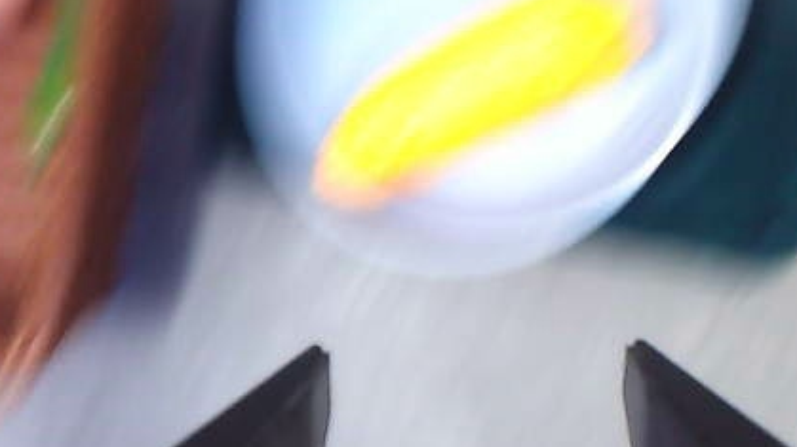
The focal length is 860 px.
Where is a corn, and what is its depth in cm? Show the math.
Pixel: (484, 78)
Endpoints: (446, 37), (501, 139)
Apparent size = √((501 - 446)² + (139 - 37)²) = 116 px
Physical size ≈ 4.0 cm
Distance = focal length · physical size / apparent size = 860 · 4.0 / 116 = 29.7 cm
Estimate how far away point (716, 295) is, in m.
0.292
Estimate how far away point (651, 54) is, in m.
0.300
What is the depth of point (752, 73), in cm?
29.2
